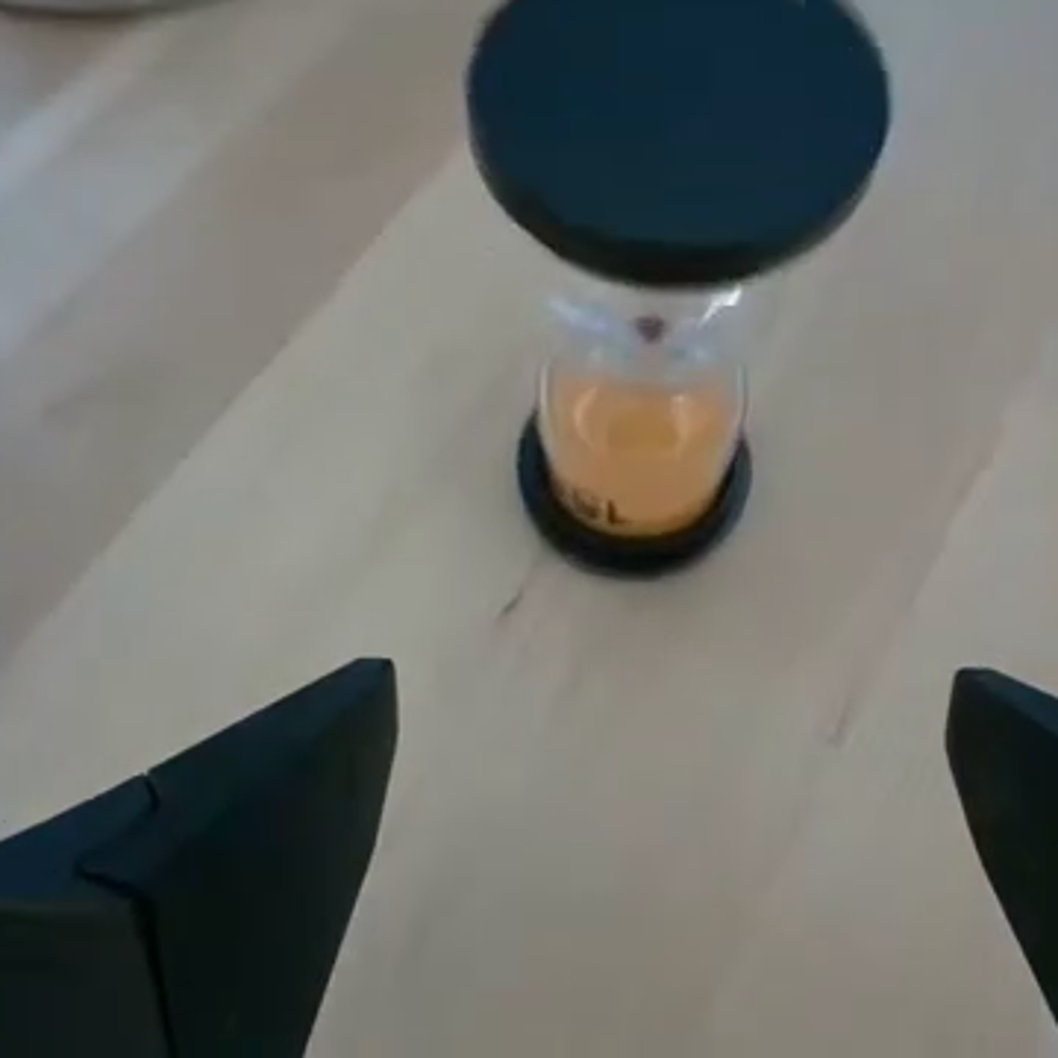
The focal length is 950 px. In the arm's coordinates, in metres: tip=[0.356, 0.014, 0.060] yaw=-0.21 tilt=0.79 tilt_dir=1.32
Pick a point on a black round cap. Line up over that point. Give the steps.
Black round cap: at (677, 116)
Where the gripper would land: (621, 805)
Offset right in the picture ~ -0.001 m
Offset up in the picture ~ 0.054 m
Picture right, in the arm's axes = (cos(yaw), sin(yaw)) = (cos(-0.21), sin(-0.21)) = (0.978, -0.208)
Picture up, in the arm's axes = (-sin(yaw), cos(yaw)) = (0.208, 0.978)
Move = offset right * picture right + offset up * picture up = -0.001 * (0.978, -0.208) + 0.054 * (0.208, 0.978) = (0.010, 0.053) m
New position = tip + move = (0.356, 0.014) + (0.010, 0.053) = (0.366, 0.067) m
Length of the move = sqrt(0.010**2 + 0.053**2) = 0.054 m
Lined up before moving (within 0.02 m)? 0.054 >= 0.02, so no
